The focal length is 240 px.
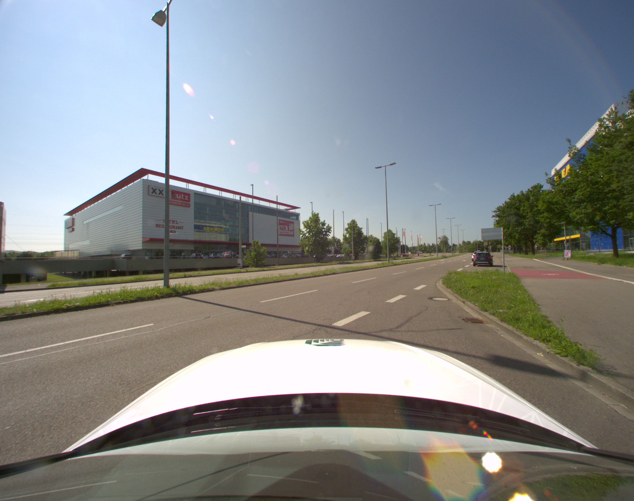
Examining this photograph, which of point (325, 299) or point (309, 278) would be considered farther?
point (309, 278)

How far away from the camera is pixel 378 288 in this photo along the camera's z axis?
1045 cm

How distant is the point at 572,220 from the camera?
3165cm

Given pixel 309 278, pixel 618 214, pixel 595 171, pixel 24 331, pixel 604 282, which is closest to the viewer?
pixel 24 331

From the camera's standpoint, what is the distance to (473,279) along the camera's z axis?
34.3ft

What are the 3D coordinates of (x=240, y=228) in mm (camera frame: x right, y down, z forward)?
(-10992, -2780, 32103)

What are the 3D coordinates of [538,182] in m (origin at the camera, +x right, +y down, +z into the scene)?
(46.92, -14.16, 51.33)

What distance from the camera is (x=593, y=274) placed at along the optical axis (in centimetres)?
1328

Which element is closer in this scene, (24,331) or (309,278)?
(24,331)

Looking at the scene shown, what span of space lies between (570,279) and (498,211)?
54.7 meters

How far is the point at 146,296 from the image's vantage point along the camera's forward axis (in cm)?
837

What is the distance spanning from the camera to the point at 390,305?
709 centimetres

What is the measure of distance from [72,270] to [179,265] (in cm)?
1012

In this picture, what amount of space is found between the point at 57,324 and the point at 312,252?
4174 centimetres

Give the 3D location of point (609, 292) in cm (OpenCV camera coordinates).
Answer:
(909, 135, 748)

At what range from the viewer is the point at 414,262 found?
3416 centimetres

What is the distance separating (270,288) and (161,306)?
14.4 feet

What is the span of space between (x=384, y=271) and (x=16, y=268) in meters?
35.6

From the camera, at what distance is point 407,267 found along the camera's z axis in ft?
79.0

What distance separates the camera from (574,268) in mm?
17398

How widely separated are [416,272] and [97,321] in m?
18.4

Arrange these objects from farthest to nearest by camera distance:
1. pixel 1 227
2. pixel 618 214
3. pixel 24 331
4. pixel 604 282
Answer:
pixel 618 214, pixel 1 227, pixel 604 282, pixel 24 331
